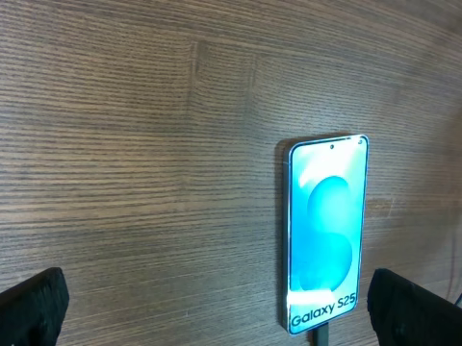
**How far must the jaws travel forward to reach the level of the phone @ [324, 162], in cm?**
The forward offset of the phone @ [324, 162] from the gripper's fingertips along the tool axis is 12.1 cm.

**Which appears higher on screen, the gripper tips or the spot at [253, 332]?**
In the shot, the gripper tips appear higher than the spot at [253, 332].

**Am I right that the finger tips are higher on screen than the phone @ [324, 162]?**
No.

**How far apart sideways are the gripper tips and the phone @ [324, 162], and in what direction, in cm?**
The sideways correction needed to align the end effector with the phone @ [324, 162] is 6.9 cm right.

